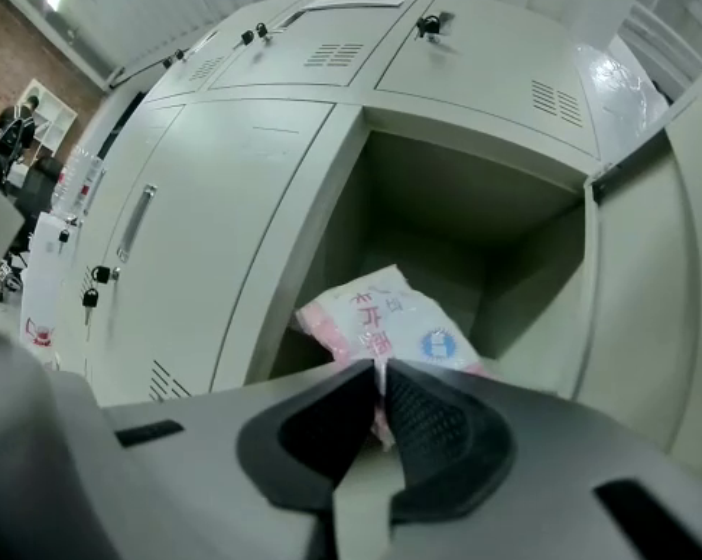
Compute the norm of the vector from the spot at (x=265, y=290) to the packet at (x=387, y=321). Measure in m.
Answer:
about 0.098 meters
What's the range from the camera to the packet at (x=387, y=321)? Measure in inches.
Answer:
about 5.5 inches
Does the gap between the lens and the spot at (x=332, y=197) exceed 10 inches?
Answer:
no
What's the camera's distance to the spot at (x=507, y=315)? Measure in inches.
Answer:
about 13.1 inches
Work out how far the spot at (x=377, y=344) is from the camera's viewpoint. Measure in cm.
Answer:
about 13.3 centimeters
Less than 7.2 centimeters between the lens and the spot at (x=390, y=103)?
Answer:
no
